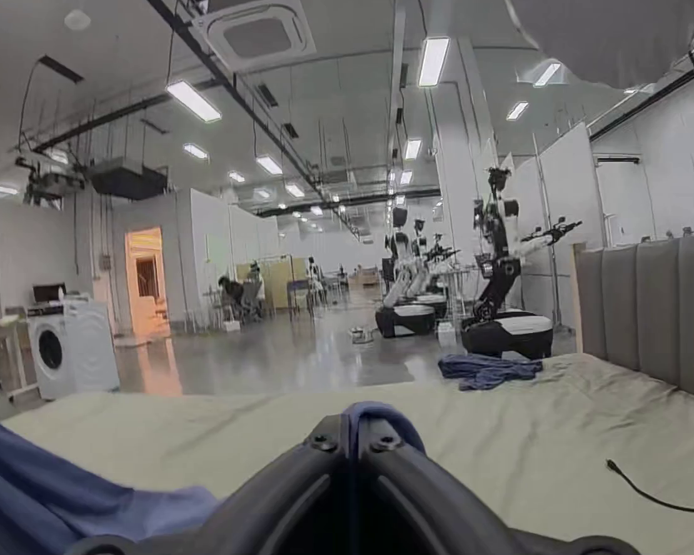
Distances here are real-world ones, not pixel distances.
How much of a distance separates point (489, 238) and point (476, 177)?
3.924m

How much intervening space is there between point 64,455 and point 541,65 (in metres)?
9.329

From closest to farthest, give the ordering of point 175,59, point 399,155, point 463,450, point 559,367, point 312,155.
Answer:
1. point 463,450
2. point 559,367
3. point 175,59
4. point 399,155
5. point 312,155

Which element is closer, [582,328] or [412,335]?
[582,328]

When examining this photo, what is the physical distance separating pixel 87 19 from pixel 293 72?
5.215 m

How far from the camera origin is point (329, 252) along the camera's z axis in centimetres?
807.0

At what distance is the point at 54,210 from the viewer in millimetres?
6242

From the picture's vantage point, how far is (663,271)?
2.048 feet

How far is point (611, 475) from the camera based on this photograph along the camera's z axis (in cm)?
39.9

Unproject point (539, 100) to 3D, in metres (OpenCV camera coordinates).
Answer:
(4.687, -4.299, 7.148)

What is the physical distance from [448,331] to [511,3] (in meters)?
3.076

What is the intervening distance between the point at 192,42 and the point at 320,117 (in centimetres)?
529.2

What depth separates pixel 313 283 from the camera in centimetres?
736.9

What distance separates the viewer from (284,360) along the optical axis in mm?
3871

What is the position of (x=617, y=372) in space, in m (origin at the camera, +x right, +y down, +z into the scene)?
(0.750, 0.268, 0.780)

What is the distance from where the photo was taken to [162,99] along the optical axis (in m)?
4.667

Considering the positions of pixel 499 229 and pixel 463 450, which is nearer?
pixel 463 450

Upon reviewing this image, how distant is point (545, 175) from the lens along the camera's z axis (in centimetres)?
312.8

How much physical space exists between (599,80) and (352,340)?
396.5 centimetres

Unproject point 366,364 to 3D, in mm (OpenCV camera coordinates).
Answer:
(182, 833, 3355)

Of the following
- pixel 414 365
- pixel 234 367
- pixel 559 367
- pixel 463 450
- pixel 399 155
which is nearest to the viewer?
pixel 463 450

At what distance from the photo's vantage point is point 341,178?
8838mm

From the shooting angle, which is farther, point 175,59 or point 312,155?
point 312,155
